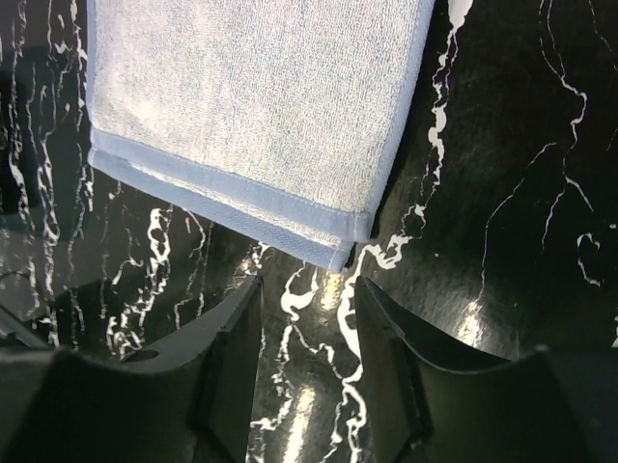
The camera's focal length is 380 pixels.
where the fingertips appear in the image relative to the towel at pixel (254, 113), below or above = below
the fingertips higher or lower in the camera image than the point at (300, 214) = lower
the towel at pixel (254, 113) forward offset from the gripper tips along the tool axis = 4.6 in
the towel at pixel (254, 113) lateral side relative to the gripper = left
